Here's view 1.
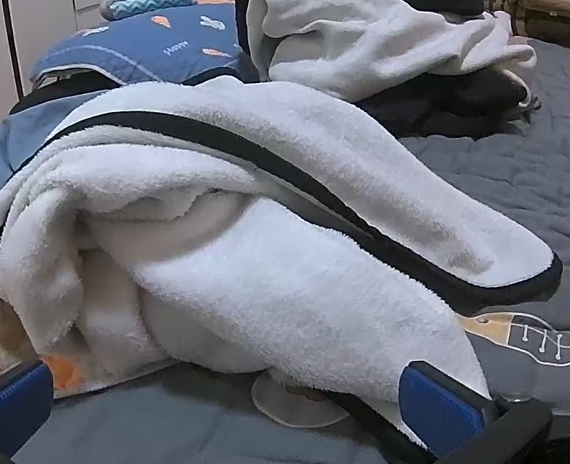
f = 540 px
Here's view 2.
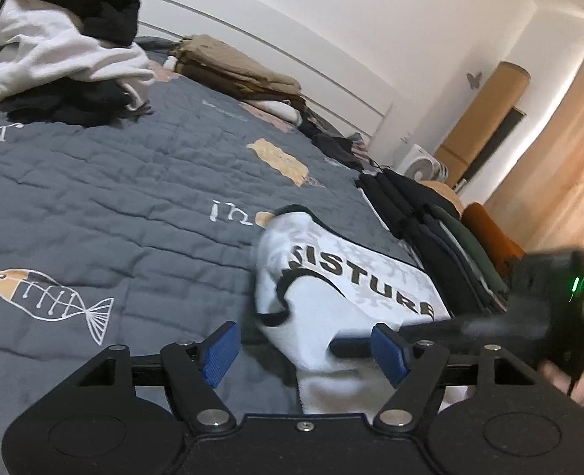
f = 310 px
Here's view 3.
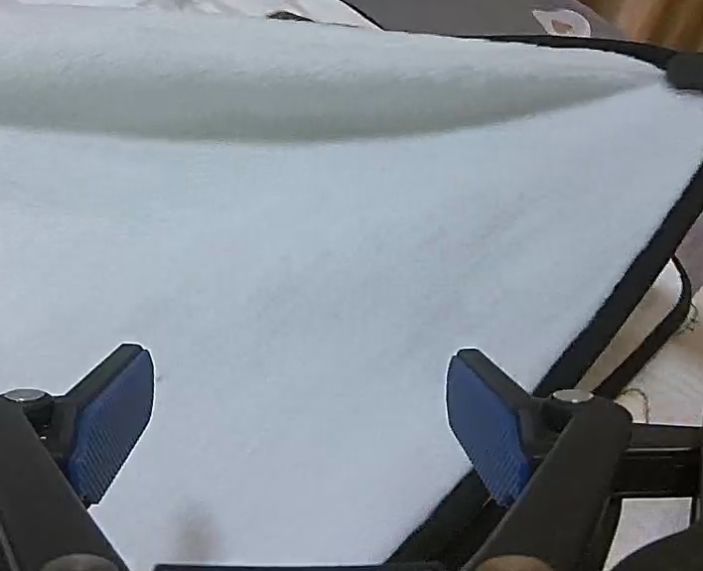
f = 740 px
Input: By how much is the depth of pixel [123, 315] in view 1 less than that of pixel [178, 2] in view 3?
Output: 7.4 in
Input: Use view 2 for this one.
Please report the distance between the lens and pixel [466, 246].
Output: about 27.9 in
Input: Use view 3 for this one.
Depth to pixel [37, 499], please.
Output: about 2.9 in
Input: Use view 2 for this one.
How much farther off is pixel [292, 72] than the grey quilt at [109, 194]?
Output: about 47.1 in
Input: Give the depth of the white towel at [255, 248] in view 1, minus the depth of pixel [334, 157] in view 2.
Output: -40.2 in
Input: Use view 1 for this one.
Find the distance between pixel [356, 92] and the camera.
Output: about 26.4 in
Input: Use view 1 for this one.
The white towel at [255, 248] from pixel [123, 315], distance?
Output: about 3.4 in
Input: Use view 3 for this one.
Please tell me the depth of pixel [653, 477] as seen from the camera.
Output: about 3.8 in
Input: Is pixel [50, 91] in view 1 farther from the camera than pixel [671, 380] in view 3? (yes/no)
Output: yes
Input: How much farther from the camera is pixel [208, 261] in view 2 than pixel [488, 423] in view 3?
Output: 10.1 in
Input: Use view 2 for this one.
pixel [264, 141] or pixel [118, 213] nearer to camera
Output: pixel [118, 213]
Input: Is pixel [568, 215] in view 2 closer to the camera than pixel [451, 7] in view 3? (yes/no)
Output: no
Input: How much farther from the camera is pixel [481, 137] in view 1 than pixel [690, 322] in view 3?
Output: 8.3 in
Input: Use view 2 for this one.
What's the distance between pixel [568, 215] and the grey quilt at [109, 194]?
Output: about 72.1 in
